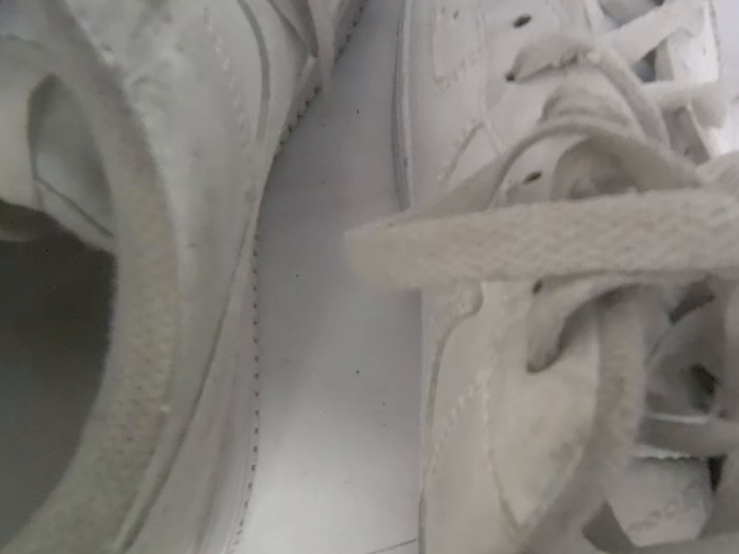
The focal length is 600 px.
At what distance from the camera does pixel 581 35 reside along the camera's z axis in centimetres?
13.0

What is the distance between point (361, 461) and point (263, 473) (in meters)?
0.027

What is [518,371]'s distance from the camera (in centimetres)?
7.9

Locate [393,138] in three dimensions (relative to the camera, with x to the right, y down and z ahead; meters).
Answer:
(0.008, -0.036, 0.185)

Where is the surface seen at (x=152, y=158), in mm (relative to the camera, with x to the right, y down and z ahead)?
(-26, -13, 82)

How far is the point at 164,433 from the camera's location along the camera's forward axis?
8.3 cm

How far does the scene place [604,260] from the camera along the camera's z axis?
0.217ft

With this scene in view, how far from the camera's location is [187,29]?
0.310ft

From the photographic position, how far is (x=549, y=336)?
7.5 centimetres

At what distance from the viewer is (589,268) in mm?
68

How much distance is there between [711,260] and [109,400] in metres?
0.076

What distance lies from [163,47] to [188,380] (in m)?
0.042

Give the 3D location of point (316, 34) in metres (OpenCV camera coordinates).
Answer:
(-0.011, -0.052, 0.156)

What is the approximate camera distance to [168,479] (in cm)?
8.6

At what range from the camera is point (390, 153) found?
7.28 inches
